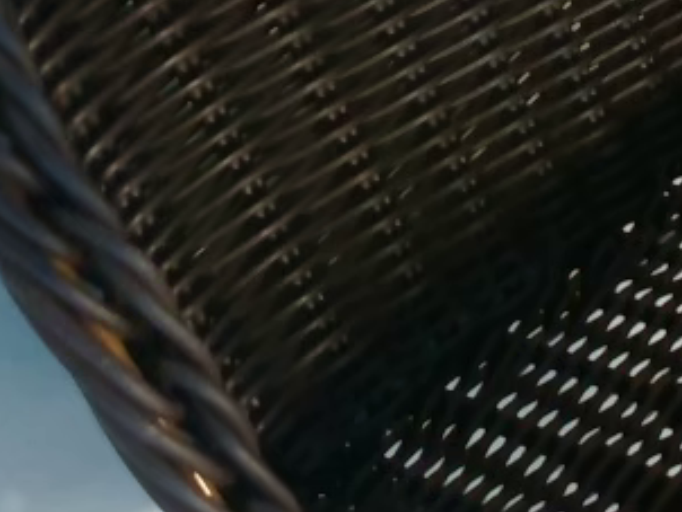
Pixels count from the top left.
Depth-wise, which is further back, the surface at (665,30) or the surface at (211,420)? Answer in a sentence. Between the surface at (665,30) and the surface at (211,420), the one lying at greater depth is the surface at (665,30).
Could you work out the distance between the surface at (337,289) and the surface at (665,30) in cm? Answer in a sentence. The surface at (337,289) and the surface at (665,30) are 10.6cm apart.
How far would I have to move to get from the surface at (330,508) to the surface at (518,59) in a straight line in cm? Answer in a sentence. The straight-line distance between the surface at (330,508) and the surface at (518,59) is 10.6cm.
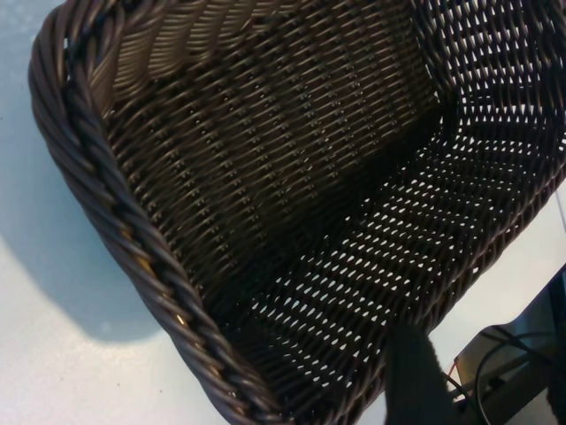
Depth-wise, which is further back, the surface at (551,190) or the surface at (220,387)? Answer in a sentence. Between the surface at (551,190) and the surface at (220,387), the one lying at greater depth is the surface at (551,190).
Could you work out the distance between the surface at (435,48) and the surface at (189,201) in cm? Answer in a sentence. The surface at (435,48) and the surface at (189,201) are 18.9cm apart.
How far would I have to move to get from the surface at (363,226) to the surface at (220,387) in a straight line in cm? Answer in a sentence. The straight-line distance between the surface at (363,226) and the surface at (220,387) is 14.2cm.
